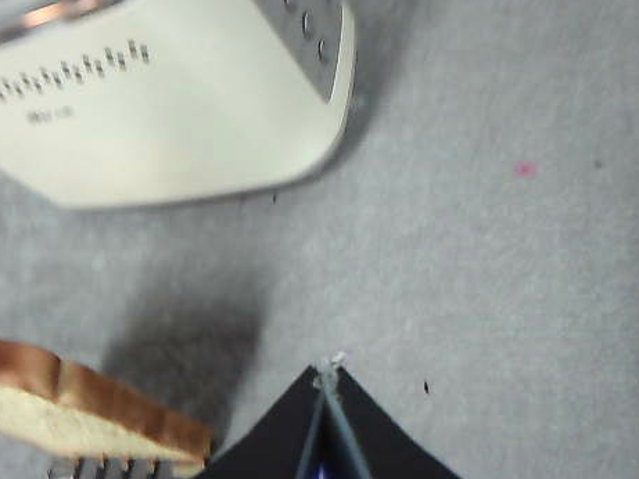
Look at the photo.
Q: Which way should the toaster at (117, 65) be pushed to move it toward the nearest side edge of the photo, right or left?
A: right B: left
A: B
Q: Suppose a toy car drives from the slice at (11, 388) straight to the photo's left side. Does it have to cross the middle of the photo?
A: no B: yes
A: A
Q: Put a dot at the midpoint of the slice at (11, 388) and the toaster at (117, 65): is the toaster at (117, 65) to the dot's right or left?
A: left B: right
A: B
